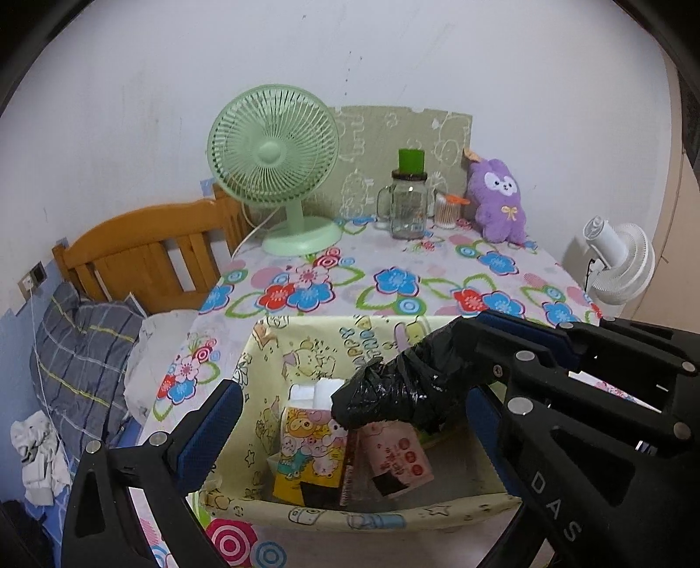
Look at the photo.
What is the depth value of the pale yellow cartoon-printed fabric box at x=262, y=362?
About 8.1 inches
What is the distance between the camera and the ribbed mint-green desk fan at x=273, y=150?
About 13.3 inches
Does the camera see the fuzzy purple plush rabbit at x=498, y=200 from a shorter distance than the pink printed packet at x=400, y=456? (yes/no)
No
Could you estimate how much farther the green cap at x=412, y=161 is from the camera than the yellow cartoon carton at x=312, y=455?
About 11.4 inches
